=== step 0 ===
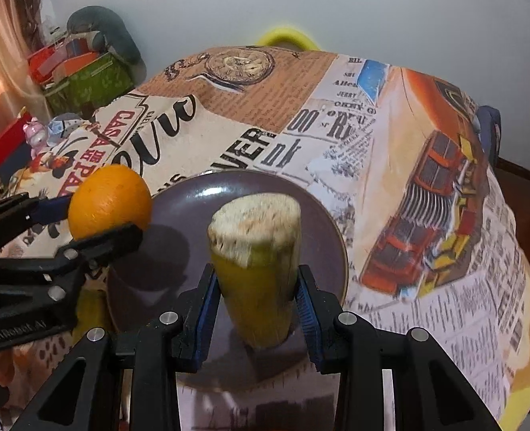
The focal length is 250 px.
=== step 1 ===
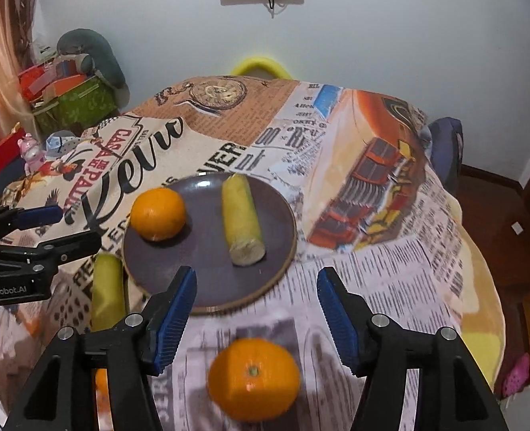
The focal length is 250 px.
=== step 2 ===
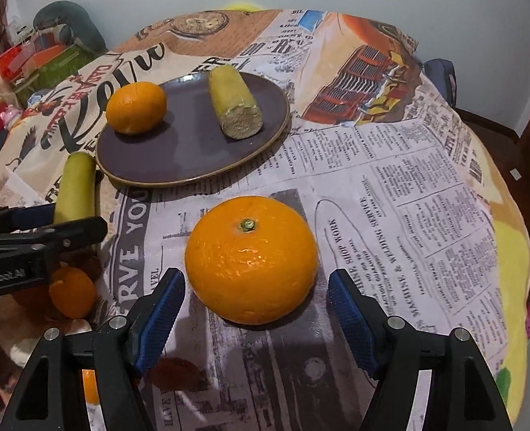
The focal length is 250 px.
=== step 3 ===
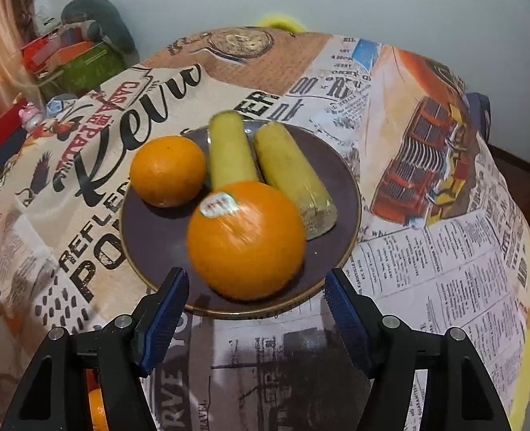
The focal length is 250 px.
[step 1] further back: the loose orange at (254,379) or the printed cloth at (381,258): printed cloth
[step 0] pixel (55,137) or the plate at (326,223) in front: plate at (326,223)
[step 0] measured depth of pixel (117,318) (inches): 5.9
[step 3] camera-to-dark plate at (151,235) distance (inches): 6.9
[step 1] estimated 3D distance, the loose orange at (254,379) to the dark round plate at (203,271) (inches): 5.1
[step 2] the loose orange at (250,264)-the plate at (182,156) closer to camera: loose orange
